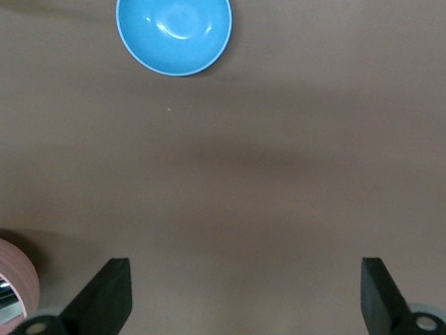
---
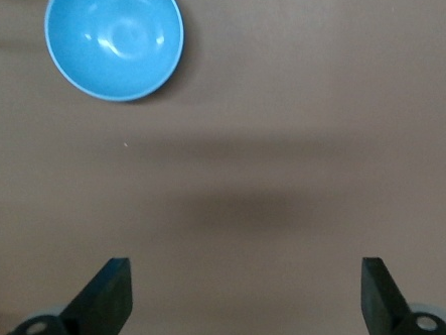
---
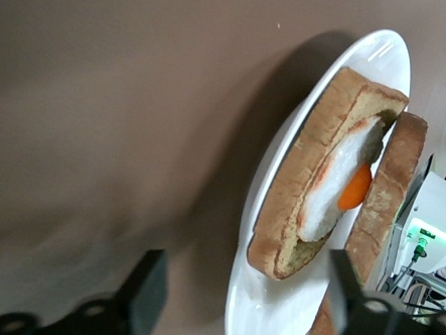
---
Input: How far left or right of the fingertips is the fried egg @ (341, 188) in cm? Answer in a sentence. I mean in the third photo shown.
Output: The TCP must translate sideways to align with the fried egg @ (341, 188), by 5.1 centimeters right.
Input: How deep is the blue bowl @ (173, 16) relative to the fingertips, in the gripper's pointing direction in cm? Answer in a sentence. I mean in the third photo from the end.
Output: Along where the gripper points, the separation between its tips and the blue bowl @ (173, 16) is 34.2 centimeters.
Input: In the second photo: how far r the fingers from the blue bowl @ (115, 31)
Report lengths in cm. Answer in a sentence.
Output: The separation between the fingertips and the blue bowl @ (115, 31) measures 33.9 centimeters.
